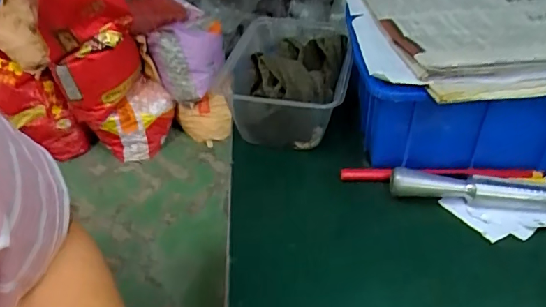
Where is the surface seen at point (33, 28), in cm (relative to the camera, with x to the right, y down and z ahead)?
(-93.9, -48.8, 184.9)

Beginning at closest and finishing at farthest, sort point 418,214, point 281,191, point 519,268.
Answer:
point 519,268, point 418,214, point 281,191

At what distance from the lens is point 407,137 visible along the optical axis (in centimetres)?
36.5

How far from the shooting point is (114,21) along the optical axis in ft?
6.20

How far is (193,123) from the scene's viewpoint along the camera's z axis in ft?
6.21

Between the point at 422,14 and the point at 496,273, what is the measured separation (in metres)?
0.21

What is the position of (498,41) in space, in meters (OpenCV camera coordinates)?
(0.164, -0.081, 0.344)

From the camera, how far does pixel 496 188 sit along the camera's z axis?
353 mm

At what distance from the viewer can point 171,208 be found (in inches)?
57.56

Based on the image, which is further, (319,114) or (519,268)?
(319,114)

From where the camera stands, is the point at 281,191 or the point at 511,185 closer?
the point at 511,185

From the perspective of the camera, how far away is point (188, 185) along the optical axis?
158.5 centimetres

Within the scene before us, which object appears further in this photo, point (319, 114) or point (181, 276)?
point (181, 276)

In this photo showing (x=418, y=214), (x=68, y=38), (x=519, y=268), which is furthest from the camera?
(x=68, y=38)

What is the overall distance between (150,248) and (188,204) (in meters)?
0.20

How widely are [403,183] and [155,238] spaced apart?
1.18m

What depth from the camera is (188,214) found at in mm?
1498

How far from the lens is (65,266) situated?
0.27 m

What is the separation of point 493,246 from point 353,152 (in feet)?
0.43

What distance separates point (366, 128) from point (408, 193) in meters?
0.06

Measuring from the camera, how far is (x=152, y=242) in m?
1.41

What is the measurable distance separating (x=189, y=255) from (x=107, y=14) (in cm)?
111.6

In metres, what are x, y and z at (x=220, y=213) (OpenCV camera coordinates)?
(-0.167, 0.189, 1.497)
